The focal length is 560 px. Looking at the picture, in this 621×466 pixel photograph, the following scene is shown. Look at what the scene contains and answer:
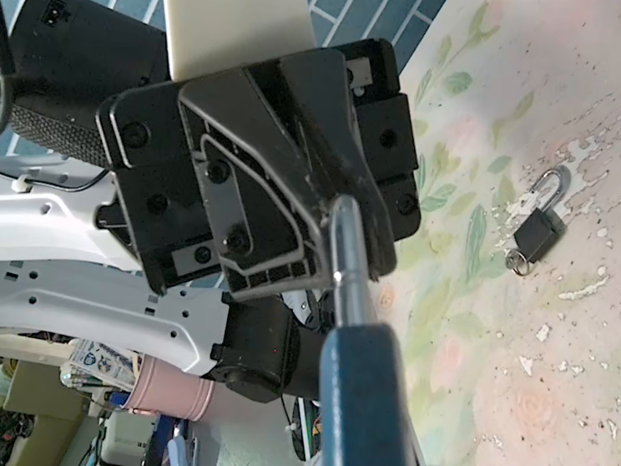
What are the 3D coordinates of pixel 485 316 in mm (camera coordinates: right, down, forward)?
(143, 62, 449)

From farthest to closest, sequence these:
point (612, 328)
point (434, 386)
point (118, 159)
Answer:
point (434, 386)
point (612, 328)
point (118, 159)

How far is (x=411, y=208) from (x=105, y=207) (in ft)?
0.605

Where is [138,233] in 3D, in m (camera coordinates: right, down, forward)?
(-0.050, 0.000, 0.175)

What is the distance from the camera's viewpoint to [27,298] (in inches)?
17.42

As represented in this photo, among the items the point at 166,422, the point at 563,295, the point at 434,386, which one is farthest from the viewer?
the point at 166,422

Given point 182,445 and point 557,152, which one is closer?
point 557,152

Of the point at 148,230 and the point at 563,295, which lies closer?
the point at 148,230

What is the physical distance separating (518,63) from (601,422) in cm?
30.3

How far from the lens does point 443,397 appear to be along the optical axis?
1.528 ft

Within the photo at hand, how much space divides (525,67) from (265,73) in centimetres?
41.1

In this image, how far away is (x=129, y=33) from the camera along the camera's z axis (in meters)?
0.225

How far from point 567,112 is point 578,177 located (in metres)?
0.058

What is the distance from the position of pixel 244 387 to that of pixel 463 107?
1.087 feet

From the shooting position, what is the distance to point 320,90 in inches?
5.53

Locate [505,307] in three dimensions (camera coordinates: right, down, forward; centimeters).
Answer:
(15.4, 5.4, 43.3)

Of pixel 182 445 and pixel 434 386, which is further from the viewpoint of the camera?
pixel 182 445

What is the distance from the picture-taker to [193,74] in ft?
0.545

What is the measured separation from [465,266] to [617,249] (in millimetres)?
146

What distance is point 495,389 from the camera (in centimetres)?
42.0

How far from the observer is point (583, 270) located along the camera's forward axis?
0.378m

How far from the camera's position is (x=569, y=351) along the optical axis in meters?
0.371

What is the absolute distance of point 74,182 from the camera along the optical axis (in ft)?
1.054
